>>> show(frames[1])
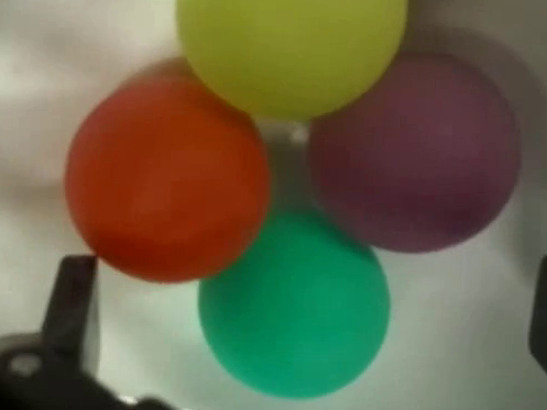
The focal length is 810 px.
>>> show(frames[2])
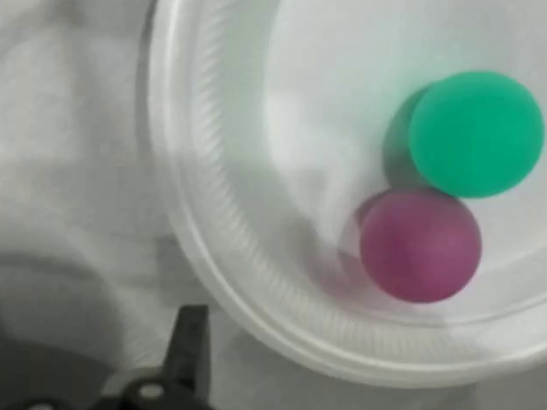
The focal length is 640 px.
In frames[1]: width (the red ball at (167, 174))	4 cm.
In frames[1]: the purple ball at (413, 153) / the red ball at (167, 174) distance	5 cm.
